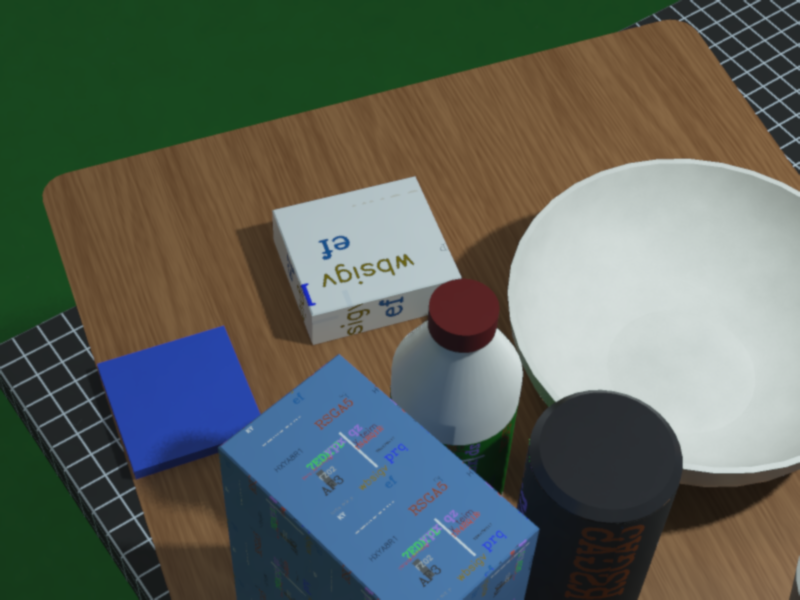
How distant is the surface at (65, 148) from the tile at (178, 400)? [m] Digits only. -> 1.357
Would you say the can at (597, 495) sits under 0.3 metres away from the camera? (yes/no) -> no
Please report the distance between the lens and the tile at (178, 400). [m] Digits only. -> 0.792
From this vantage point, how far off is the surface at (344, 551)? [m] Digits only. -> 0.565
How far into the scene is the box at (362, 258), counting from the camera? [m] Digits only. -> 0.826
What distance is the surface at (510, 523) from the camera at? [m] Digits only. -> 0.574
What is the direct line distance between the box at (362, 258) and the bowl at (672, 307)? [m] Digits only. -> 0.174
